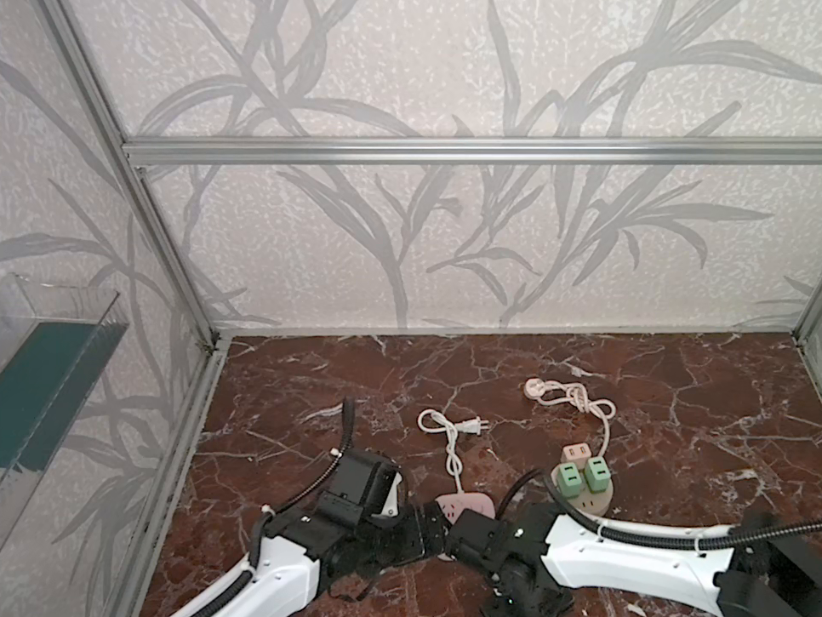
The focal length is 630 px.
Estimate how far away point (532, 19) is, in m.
0.848
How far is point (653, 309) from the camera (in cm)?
125.3
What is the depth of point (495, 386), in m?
1.160
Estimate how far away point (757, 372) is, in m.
1.180
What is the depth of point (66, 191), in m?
0.868
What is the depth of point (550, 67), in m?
0.898
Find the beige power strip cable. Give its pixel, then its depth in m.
(545, 391), 1.126 m
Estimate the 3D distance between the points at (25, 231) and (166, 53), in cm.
31.2
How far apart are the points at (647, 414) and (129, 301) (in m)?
0.901
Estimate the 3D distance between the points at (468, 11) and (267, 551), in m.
0.730
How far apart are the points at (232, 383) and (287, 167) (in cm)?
40.9
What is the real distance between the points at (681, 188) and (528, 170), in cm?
26.2
